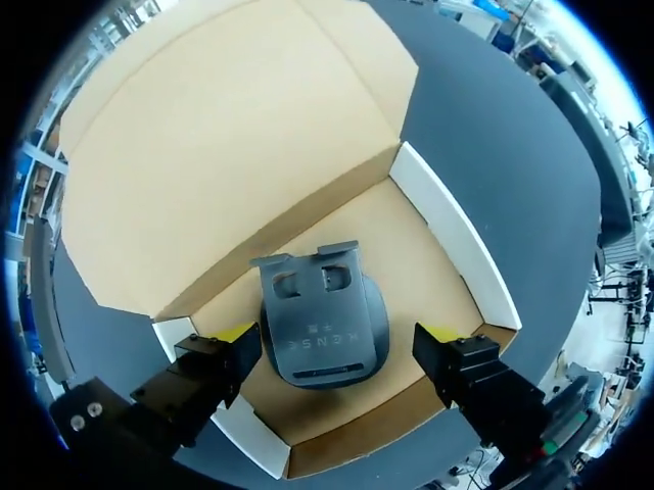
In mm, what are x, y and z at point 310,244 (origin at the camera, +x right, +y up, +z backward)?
(-18, 5, -143)

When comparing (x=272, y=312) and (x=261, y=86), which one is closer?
(x=261, y=86)

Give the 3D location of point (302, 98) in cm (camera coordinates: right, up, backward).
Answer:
(-1.7, 7.8, -8.7)

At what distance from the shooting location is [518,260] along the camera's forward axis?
0.143 metres

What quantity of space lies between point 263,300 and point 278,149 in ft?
0.320

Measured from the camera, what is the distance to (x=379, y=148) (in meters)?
0.106

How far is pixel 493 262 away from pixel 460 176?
0.282 ft

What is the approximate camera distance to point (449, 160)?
0.506ft

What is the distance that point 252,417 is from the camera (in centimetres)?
12.3

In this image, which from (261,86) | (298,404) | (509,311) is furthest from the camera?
(298,404)

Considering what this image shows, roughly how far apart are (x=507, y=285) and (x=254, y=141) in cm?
20.9

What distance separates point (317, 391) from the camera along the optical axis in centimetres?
13.2

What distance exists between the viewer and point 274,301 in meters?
0.124

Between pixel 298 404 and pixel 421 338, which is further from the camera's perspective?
pixel 298 404

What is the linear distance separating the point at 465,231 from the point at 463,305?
0.060 metres

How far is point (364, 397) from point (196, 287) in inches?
5.31

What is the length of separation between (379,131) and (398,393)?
173 mm

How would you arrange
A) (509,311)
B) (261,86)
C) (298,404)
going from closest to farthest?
(261,86)
(509,311)
(298,404)

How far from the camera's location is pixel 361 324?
0.121 meters

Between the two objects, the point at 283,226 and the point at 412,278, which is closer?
the point at 283,226

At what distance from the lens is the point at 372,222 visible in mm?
145

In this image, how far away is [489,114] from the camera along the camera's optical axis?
0.165m

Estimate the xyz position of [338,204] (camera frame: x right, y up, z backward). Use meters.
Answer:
(0.001, 0.031, -0.139)
